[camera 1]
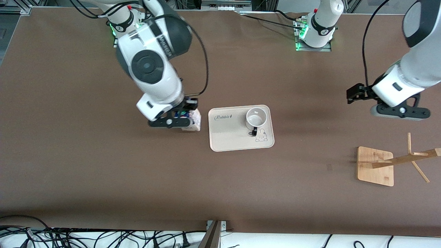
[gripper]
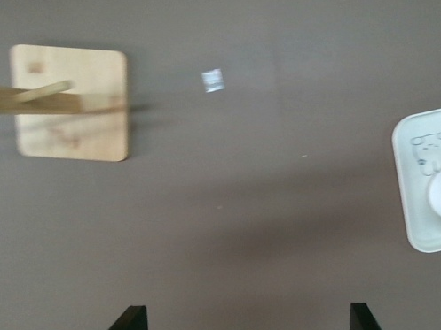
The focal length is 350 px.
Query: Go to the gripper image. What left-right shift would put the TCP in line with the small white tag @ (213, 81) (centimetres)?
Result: 7.7 left
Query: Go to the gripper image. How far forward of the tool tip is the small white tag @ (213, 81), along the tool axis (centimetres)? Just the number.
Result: 35.6
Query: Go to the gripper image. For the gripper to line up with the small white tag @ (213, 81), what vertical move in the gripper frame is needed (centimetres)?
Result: 18.0 up
